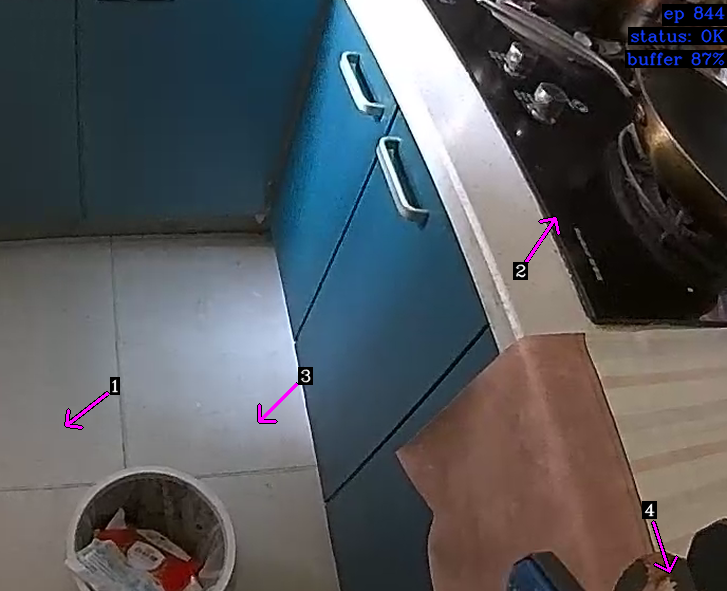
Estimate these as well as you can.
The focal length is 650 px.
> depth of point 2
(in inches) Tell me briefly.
Around 27.6 inches.
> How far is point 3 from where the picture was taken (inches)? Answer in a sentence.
I'd say 49.8 inches.
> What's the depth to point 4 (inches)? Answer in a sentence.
It's roughly 19.5 inches from the lens.
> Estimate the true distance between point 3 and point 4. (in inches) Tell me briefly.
About 35.9 inches, straight-line.
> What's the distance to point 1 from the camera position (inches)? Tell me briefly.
44.4 inches, roughly.
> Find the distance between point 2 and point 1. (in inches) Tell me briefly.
37.5 inches
